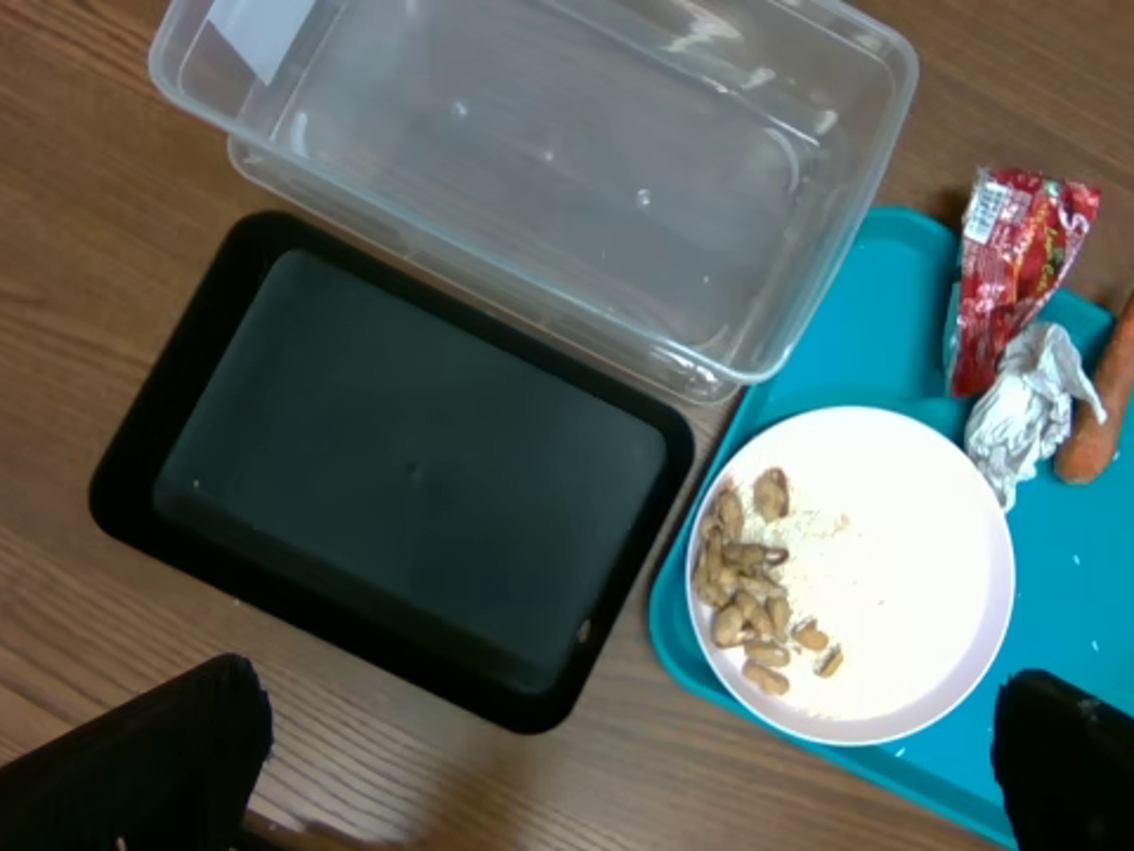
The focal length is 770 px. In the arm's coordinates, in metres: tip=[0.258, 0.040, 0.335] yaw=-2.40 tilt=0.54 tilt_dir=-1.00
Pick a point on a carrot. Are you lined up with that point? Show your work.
Carrot: pixel (1106, 377)
Where the gripper would land: (571, 531)
Offset right in the picture ≈ 0.304 m
Offset up in the picture ≈ 0.089 m
Picture right, in the arm's axes = (cos(yaw), sin(yaw)) = (cos(-2.40), sin(-2.40)) = (-0.737, -0.675)
Picture up, in the arm's axes = (-sin(yaw), cos(yaw)) = (0.675, -0.737)
Move = offset right * picture right + offset up * picture up = 0.304 * (-0.737, -0.675) + 0.089 * (0.675, -0.737) = (-0.164, -0.271) m
Target = tip + move = (0.258, 0.040) + (-0.164, -0.271) = (0.094, -0.231) m
Distance to move = sqrt((-0.164)^2 + (-0.271)^2) = 0.317 m
Lined up (within 0.02 m)? 0.317 >= 0.02, so no
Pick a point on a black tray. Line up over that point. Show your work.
Black tray: pixel (398, 473)
Where the gripper would land: (571, 531)
Offset right in the picture ≈ -0.098 m
Offset up in the picture ≈ 0.031 m
Picture right, in the arm's axes = (cos(yaw), sin(yaw)) = (cos(-2.40), sin(-2.40)) = (-0.737, -0.675)
Picture up, in the arm's axes = (-sin(yaw), cos(yaw)) = (0.675, -0.737)
Move = offset right * picture right + offset up * picture up = -0.098 * (-0.737, -0.675) + 0.031 * (0.675, -0.737) = (0.093, 0.043) m
Target = tip + move = (0.258, 0.040) + (0.093, 0.043) = (0.351, 0.083) m
Distance to move = sqrt(0.093^2 + 0.043^2) = 0.102 m
Lined up to begin with (within 0.02 m)? 0.102 >= 0.02, so no
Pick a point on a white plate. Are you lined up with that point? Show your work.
White plate: pixel (891, 511)
Where the gripper would land: (571, 531)
Offset right in the picture ≈ 0.184 m
Offset up in the picture ≈ 0.011 m
Picture right, in the arm's axes = (cos(yaw), sin(yaw)) = (cos(-2.40), sin(-2.40)) = (-0.737, -0.675)
Picture up, in the arm's axes = (-sin(yaw), cos(yaw)) = (0.675, -0.737)
Move = offset right * picture right + offset up * picture up = 0.184 * (-0.737, -0.675) + 0.011 * (0.675, -0.737) = (-0.128, -0.132) m
Target = tip + move = (0.258, 0.040) + (-0.128, -0.132) = (0.130, -0.092) m
Distance to move = sqrt((-0.128)^2 + (-0.132)^2) = 0.184 m
Lined up (within 0.02 m)? 0.184 >= 0.02, so no
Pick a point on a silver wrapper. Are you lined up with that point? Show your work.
Silver wrapper: pixel (1028, 407)
Where the gripper would land: (571, 531)
Offset right in the picture ≈ 0.249 m
Offset up in the picture ≈ 0.069 m
Picture right, in the arm's axes = (cos(yaw), sin(yaw)) = (cos(-2.40), sin(-2.40)) = (-0.737, -0.675)
Picture up, in the arm's axes = (-sin(yaw), cos(yaw)) = (0.675, -0.737)
Move = offset right * picture right + offset up * picture up = 0.249 * (-0.737, -0.675) + 0.069 * (0.675, -0.737) = (-0.137, -0.219) m
Target = tip + move = (0.258, 0.040) + (-0.137, -0.219) = (0.121, -0.179) m
Distance to move = sqrt((-0.137)^2 + (-0.219)^2) = 0.258 m
Lined up (within 0.02 m)? 0.258 >= 0.02, so no
